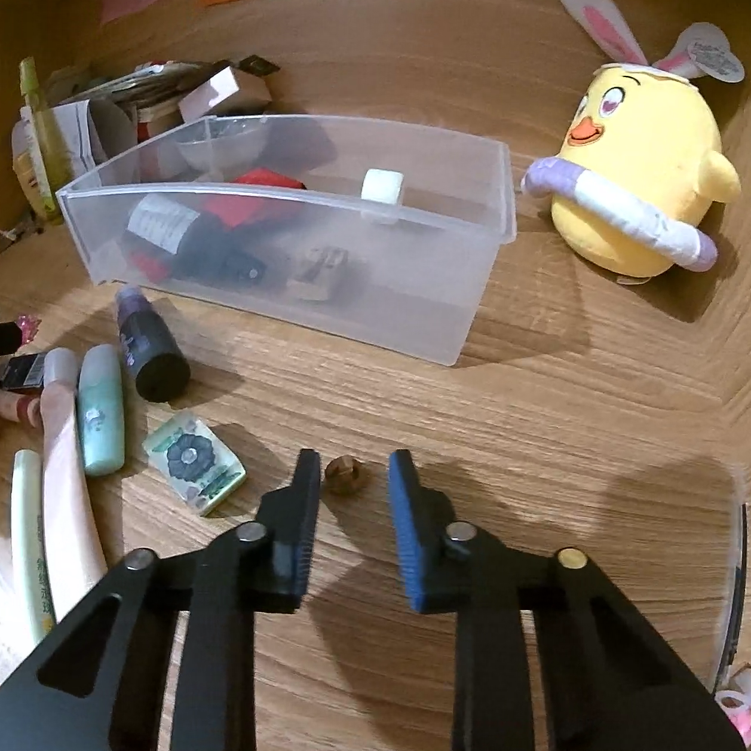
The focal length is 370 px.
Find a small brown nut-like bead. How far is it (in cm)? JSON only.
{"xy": [345, 474], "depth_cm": 12.9}
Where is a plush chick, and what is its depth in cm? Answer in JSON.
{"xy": [624, 137], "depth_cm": 14.9}
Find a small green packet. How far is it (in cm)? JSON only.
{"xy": [193, 458], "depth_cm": 12.4}
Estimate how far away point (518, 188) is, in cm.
32.0
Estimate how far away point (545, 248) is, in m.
0.254
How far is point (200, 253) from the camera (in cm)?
17.1
